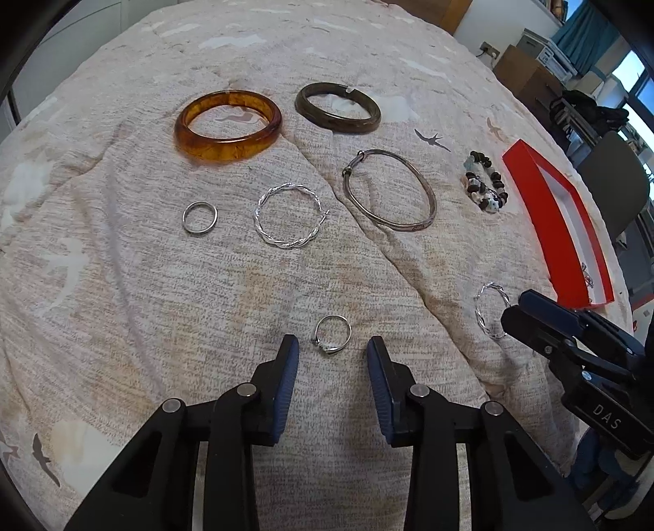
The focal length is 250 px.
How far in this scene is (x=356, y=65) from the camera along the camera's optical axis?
0.786 ft

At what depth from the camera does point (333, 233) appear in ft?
0.451

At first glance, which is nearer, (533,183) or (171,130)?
(171,130)

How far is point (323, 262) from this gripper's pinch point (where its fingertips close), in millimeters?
44

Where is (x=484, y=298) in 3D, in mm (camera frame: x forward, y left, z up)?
(144, -100, -13)

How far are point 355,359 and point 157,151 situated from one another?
175 mm

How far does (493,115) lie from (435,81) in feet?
0.489

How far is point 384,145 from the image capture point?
0.569 ft

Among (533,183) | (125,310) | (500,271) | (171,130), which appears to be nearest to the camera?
(125,310)

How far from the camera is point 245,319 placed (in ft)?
0.369

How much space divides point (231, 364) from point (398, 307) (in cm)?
8.9

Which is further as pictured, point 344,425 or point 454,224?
point 454,224

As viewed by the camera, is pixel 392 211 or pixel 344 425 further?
pixel 392 211

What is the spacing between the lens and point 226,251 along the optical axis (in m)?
0.120

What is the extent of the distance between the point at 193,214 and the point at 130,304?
60 millimetres

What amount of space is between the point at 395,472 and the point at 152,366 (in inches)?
5.24

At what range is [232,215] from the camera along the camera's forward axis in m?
0.126

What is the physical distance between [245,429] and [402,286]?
10.6 centimetres

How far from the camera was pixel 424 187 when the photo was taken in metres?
0.166

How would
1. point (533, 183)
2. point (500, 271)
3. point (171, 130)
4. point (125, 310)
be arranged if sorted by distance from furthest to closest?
point (533, 183)
point (500, 271)
point (171, 130)
point (125, 310)

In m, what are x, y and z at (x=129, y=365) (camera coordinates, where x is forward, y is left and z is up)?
(0.086, 0.097, -0.041)

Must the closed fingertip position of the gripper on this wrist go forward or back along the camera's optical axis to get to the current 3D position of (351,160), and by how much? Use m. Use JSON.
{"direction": "forward", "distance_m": 0.028}

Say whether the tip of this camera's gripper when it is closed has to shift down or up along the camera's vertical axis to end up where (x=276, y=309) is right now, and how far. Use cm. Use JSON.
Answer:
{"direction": "up", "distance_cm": 2.0}

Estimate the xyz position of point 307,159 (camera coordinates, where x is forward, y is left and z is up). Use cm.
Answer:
(14.9, 1.6, 7.6)

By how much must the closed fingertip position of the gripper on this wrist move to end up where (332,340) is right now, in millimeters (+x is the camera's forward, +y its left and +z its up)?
(-10, 0, 4)

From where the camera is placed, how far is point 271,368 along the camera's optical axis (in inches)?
3.67

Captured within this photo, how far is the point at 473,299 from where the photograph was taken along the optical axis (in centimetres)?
14.1
